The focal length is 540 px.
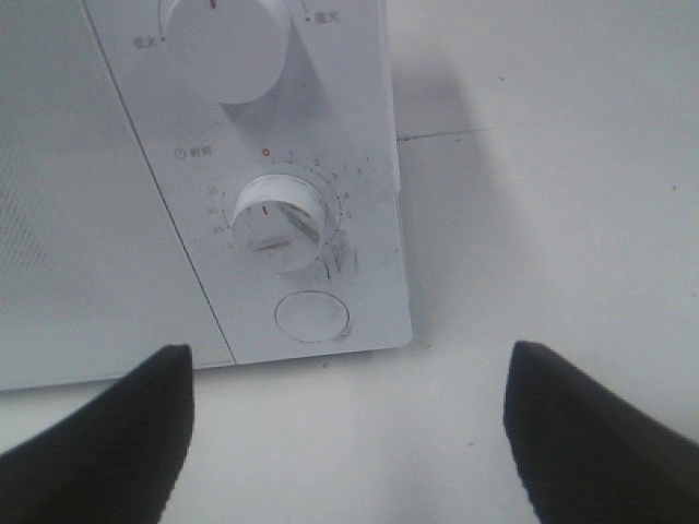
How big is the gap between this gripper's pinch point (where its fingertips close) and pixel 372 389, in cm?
16.9

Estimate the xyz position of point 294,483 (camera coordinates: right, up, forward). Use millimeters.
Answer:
(-25, -111, 250)

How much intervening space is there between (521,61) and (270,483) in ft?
1.643

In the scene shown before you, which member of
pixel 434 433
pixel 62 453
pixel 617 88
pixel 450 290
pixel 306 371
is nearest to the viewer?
pixel 62 453

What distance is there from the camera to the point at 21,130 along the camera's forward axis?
20.5cm

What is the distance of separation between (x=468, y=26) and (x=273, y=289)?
562mm

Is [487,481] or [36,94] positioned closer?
[36,94]

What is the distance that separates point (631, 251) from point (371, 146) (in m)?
0.216

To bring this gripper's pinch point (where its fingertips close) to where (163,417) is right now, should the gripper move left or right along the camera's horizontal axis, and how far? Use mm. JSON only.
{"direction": "left", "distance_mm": 34}

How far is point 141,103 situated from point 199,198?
42mm

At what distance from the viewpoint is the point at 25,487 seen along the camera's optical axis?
0.066m

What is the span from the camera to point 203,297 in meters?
0.255

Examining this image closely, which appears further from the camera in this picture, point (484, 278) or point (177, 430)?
point (484, 278)

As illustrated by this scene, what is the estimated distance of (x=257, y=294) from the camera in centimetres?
25.3

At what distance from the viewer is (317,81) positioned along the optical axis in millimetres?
190

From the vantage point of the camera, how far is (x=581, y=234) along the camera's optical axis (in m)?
0.357

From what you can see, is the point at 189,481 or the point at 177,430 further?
the point at 189,481

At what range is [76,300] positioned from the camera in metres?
0.258

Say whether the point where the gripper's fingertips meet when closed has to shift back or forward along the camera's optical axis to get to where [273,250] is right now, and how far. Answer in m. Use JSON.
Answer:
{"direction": "forward", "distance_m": 0.095}

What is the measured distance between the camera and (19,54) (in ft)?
0.613

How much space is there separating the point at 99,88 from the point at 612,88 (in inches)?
18.31

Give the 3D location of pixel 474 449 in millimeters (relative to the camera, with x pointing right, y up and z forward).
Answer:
(57, -95, 249)

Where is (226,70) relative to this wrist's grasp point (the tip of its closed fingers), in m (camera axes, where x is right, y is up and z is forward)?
(-0.038, 0.084, 0.051)

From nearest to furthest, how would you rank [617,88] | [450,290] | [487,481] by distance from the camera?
[487,481], [450,290], [617,88]

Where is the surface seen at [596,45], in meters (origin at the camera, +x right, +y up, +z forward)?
(0.267, 0.211, 0.594)

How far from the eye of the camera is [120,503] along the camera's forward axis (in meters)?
0.085

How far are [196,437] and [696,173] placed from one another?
0.377 m
